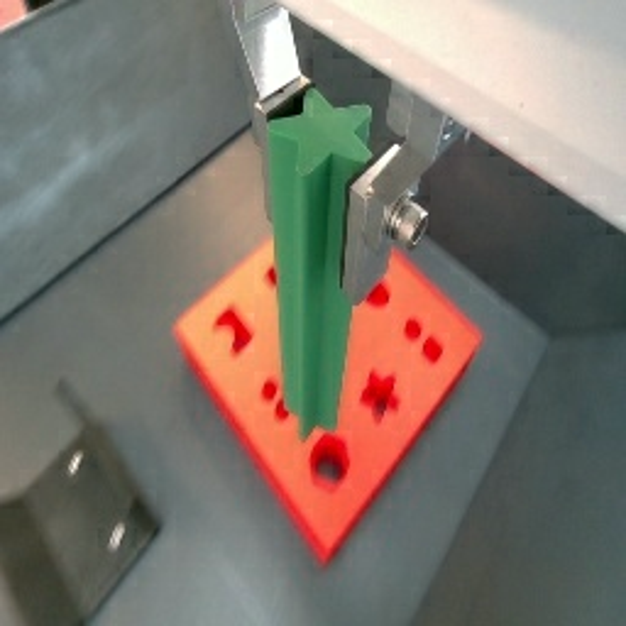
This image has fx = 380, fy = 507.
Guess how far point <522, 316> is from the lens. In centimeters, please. 47.1 cm
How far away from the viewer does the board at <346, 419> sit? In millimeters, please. 359 mm
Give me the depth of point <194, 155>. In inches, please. 22.8 in
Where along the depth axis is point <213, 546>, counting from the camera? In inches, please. 14.1 in
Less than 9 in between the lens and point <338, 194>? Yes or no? yes
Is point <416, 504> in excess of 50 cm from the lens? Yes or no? no
